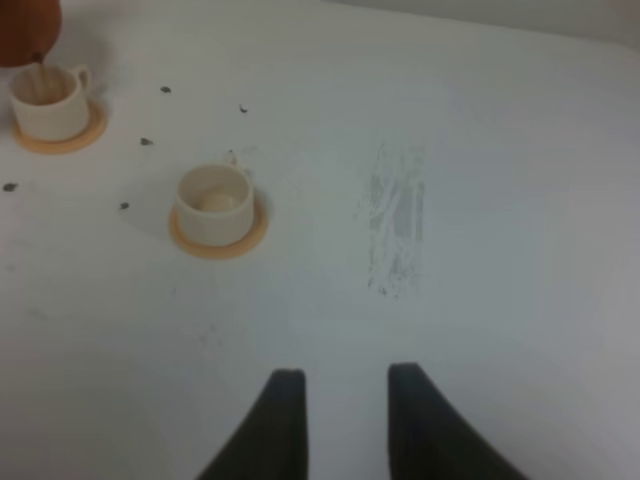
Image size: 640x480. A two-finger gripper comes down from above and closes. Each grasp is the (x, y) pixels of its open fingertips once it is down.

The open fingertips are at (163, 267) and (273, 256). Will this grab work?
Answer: No

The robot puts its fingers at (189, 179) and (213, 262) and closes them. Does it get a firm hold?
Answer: Yes

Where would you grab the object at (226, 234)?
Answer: [[163, 220], [267, 213]]

